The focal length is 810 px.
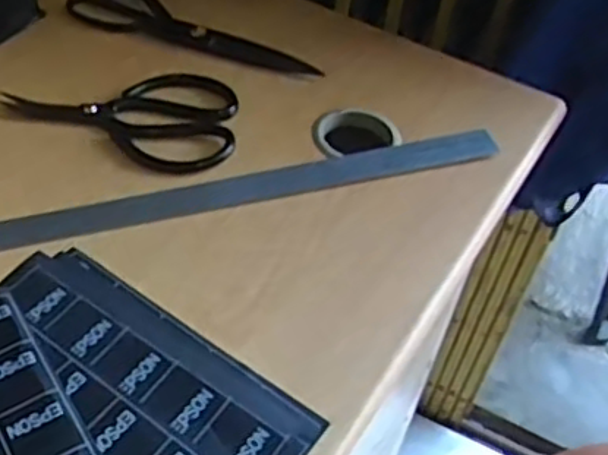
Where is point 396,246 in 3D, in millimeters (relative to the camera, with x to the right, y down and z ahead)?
(65, 13, 593)

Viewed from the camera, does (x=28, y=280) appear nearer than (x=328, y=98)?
Yes

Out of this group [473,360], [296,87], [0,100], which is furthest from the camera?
[473,360]

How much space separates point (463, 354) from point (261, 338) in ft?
2.505

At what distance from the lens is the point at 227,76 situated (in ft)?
2.241

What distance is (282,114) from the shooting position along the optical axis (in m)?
0.664

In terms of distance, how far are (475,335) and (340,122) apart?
611 millimetres

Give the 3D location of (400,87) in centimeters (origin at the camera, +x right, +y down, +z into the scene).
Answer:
(8.1, -12.0, 70.2)

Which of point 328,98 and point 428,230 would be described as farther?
point 328,98

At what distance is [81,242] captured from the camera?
548 mm

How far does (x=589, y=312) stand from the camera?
1537 millimetres

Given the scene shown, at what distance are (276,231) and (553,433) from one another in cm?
92.5

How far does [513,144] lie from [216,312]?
28.5 centimetres

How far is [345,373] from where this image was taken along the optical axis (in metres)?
0.506

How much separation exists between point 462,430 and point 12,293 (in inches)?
37.83

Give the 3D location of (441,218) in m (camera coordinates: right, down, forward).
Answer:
(0.100, -0.007, 0.613)

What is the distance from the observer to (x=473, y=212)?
0.619m

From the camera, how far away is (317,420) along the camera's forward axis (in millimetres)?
477

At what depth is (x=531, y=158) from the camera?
0.673 m

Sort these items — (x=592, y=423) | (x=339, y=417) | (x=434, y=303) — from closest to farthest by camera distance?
(x=339, y=417) → (x=434, y=303) → (x=592, y=423)

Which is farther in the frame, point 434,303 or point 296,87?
point 296,87

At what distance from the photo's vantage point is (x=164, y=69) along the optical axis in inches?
26.76

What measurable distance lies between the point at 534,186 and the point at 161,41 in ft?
1.325
